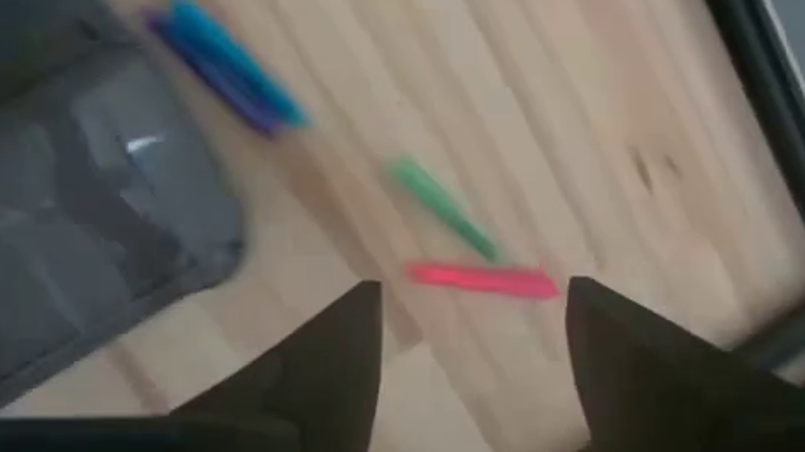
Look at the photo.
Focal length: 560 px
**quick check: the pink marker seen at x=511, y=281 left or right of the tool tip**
right

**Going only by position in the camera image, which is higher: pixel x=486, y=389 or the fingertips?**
the fingertips

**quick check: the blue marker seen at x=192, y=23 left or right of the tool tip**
left

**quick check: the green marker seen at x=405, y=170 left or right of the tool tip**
left

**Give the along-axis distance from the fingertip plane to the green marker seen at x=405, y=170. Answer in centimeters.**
20.9 cm

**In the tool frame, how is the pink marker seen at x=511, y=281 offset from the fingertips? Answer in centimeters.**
4.0 cm right, then 10.3 cm down, then 20.0 cm forward

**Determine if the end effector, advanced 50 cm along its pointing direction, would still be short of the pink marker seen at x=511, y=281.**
nope

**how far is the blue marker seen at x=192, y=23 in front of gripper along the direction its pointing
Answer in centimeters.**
19.8 cm

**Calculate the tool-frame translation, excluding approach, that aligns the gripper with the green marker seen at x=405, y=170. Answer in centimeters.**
2.3 cm left, then 3.6 cm down

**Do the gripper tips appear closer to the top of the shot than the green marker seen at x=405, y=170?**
nope

